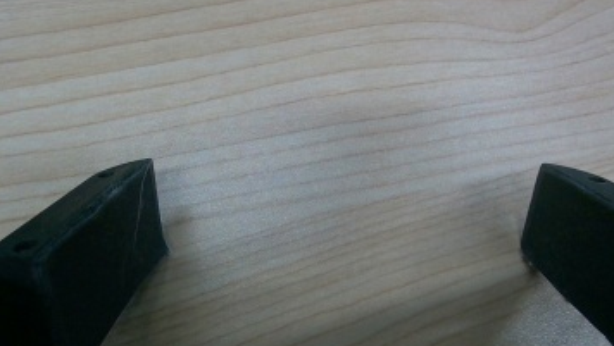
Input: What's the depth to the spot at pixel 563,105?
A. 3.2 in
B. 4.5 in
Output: B.
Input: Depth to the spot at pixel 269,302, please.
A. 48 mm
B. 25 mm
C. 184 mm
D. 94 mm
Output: D.
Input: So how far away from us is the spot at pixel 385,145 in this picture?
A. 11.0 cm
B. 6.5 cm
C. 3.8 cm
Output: A.
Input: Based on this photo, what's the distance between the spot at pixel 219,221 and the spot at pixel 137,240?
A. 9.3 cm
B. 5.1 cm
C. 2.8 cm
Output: C.
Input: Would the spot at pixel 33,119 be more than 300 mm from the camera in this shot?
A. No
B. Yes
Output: A.
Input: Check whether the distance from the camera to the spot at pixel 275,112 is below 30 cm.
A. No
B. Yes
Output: B.
